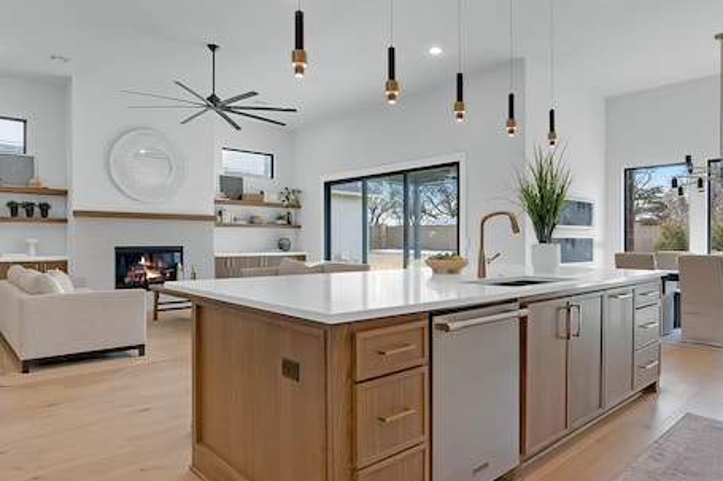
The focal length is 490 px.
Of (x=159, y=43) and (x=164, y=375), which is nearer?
(x=164, y=375)

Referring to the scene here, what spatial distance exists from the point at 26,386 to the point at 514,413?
11.5 ft

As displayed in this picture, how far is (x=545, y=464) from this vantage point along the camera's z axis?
2.25 m

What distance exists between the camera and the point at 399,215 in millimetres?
7610

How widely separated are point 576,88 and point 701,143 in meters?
1.83

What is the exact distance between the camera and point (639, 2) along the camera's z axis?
13.8ft

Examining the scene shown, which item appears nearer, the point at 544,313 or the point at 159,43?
the point at 544,313

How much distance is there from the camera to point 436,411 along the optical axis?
172 centimetres

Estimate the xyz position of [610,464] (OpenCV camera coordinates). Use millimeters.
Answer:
(1200, 1077, 2221)

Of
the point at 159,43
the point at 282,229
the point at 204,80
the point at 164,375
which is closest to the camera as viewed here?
the point at 164,375

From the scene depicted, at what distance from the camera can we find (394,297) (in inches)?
71.1

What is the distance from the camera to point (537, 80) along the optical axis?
5.77 metres

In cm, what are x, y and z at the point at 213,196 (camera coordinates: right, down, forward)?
(-236, -72, 815)

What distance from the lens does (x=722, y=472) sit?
82.0 inches

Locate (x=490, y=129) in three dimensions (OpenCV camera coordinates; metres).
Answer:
(1.63, -1.40, 6.01)

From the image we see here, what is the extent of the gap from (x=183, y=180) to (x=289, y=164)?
8.01 feet

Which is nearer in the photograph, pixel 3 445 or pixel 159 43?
pixel 3 445

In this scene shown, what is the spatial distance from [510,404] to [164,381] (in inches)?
108

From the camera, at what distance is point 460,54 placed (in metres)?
5.56

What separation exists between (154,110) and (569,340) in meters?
6.82

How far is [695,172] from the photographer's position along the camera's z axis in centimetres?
520

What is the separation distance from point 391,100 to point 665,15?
361 centimetres

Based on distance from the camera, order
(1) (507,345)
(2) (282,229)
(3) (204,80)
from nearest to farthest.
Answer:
1. (1) (507,345)
2. (3) (204,80)
3. (2) (282,229)
